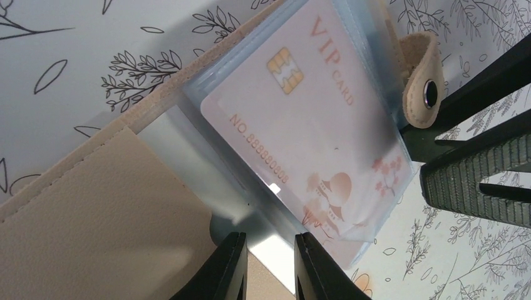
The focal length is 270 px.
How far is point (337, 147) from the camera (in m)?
0.093
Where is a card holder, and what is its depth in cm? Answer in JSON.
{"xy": [106, 234], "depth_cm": 7.5}
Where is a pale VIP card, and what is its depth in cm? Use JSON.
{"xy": [293, 109], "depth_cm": 8.1}
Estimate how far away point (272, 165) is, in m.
0.079
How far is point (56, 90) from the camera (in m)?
0.068
